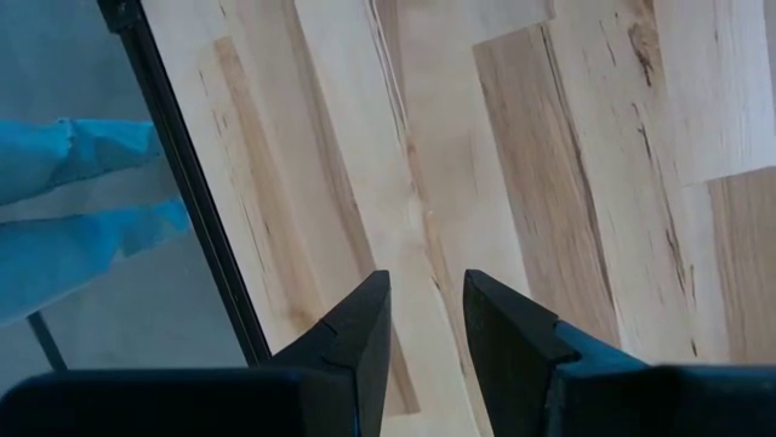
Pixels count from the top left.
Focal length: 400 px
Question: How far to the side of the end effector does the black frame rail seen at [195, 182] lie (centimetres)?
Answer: 14.3 centimetres to the left

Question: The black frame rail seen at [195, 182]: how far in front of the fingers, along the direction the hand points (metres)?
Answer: 0.156 metres

